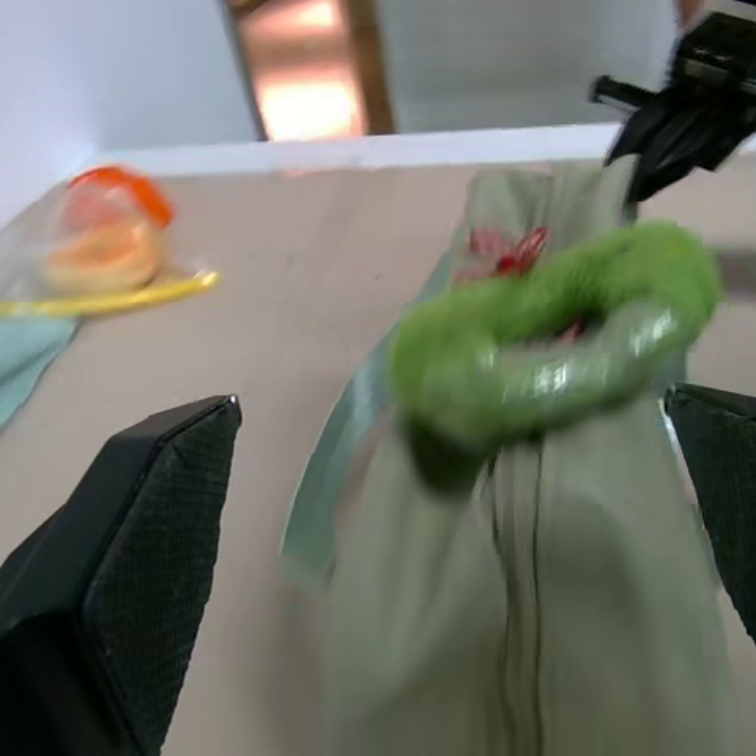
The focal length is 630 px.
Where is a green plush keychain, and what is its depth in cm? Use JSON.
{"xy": [471, 377], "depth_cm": 13.9}
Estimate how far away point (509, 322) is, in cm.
15.4
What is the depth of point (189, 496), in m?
0.082
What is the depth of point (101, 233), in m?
0.494
